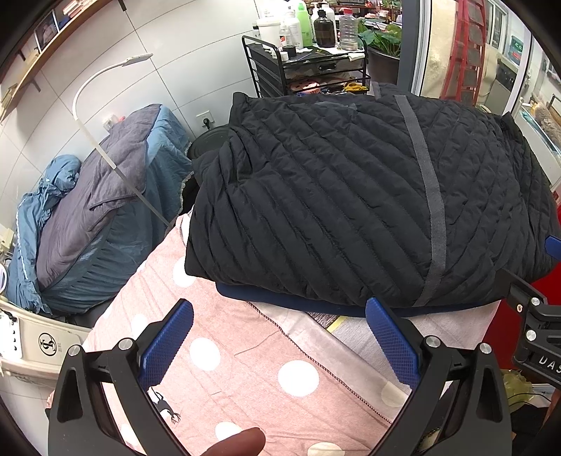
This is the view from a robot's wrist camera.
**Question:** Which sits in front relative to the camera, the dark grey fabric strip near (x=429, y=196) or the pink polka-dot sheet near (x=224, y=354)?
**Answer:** dark grey fabric strip

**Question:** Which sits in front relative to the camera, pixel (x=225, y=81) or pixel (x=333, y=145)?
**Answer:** pixel (x=333, y=145)

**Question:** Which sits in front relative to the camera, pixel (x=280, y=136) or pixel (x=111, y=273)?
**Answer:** pixel (x=280, y=136)

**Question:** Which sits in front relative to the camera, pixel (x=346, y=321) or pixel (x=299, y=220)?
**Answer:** pixel (x=299, y=220)

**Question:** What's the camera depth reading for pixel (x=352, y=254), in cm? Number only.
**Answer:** 17.4

